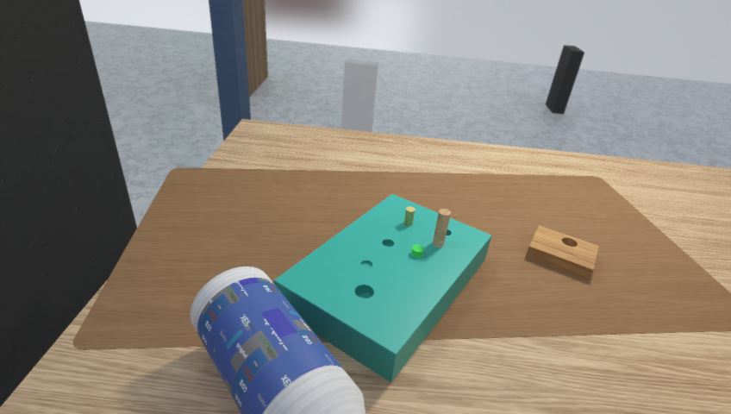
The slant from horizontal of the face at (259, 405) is 55°.
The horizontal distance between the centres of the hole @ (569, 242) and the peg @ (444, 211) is 16 cm.
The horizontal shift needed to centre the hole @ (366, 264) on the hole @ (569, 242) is 24 cm.
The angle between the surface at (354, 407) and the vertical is 42°.
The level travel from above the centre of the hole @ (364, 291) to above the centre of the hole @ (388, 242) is 7 cm.
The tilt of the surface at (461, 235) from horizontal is 0°.
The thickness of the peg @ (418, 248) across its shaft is 1 cm.
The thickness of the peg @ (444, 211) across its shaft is 1 cm.
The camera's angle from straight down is 57°.
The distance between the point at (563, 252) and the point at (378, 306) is 24 cm.
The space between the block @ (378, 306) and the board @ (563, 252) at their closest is 5 cm.
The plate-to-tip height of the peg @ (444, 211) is 4 cm.
